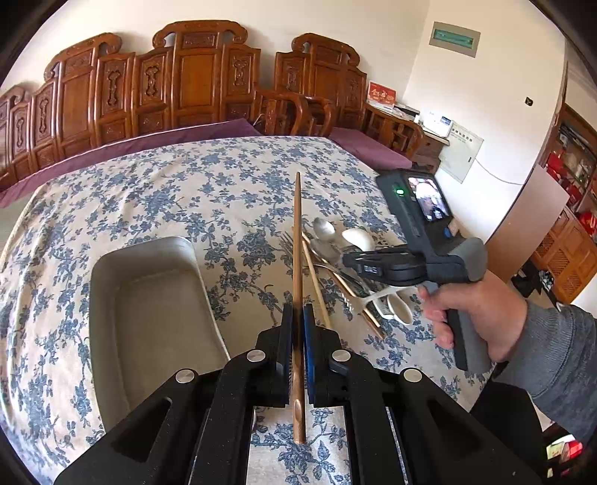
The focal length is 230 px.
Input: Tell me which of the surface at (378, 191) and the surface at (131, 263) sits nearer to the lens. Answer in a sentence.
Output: Of the two, the surface at (378, 191) and the surface at (131, 263), the one nearest the camera is the surface at (131, 263).
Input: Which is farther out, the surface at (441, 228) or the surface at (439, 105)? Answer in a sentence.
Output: Measured from the camera, the farther of the surface at (441, 228) and the surface at (439, 105) is the surface at (439, 105).
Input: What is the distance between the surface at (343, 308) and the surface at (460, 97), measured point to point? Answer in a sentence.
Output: The real-world distance between the surface at (343, 308) and the surface at (460, 97) is approximately 76.6 inches.
